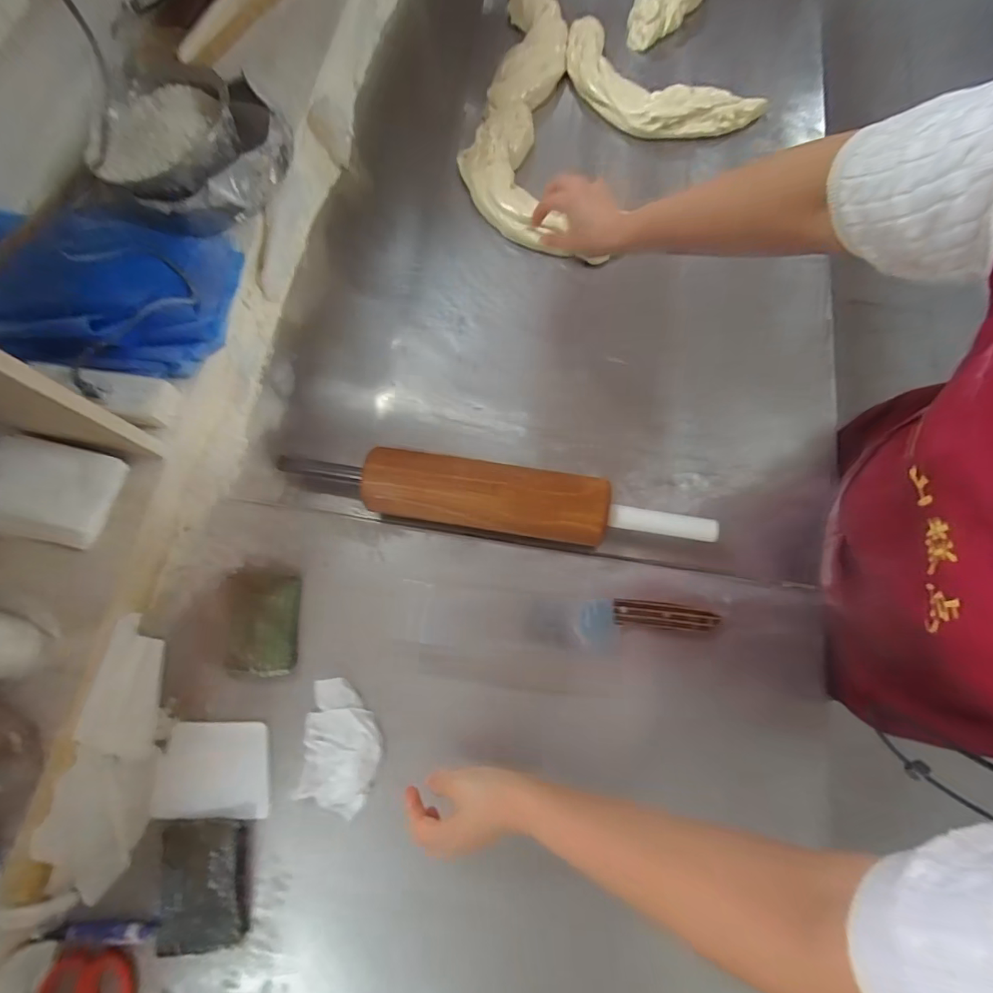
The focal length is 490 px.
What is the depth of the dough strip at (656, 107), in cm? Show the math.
Opposite edges: (569, 26), (759, 118)
Real span across the line of sight: about 35.6 cm
Apparent span = sqrt((759 - 569)^2 + (118 - 26)^2) = 211 px
Distance = focal length * real span / apparent span = 490 * 35.6 / 211 = 82.7 cm
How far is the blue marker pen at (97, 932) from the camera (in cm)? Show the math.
Opposite edges: (45, 934), (154, 938)
Real span across the line of sight: about 11.2 cm
Apparent span = sqrt((154 - 45)^2 + (938 - 934)^2) = 109 px
Distance = focal length * real span / apparent span = 490 * 11.2 / 109 = 50.3 cm
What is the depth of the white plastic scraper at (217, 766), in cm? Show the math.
Opposite edges: (155, 772), (269, 772)
Real span across the line of sight: about 12.6 cm
Apparent span = 269 - 155 = 114 px
Distance = focal length * real span / apparent span = 490 * 12.6 / 114 = 54.2 cm
